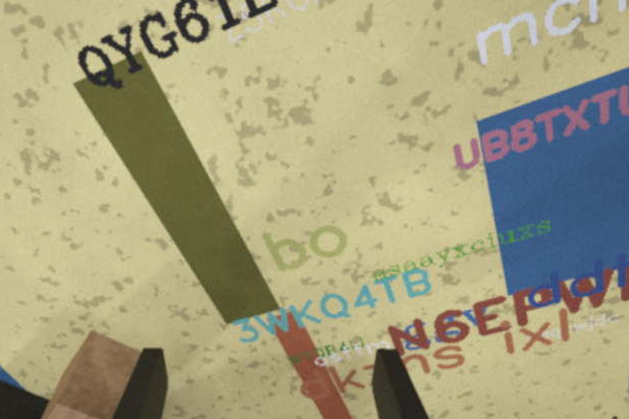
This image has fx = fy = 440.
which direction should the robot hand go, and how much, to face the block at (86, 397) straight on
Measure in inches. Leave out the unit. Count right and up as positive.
(-2, -1)
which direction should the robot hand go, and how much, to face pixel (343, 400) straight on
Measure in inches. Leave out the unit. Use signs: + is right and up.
(1, -2)
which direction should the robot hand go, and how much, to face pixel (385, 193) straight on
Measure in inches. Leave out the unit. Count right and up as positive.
(1, 2)
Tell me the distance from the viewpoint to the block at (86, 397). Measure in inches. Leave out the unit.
6
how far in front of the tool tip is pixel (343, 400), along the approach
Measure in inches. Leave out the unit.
1
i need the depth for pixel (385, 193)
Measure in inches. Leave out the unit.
5
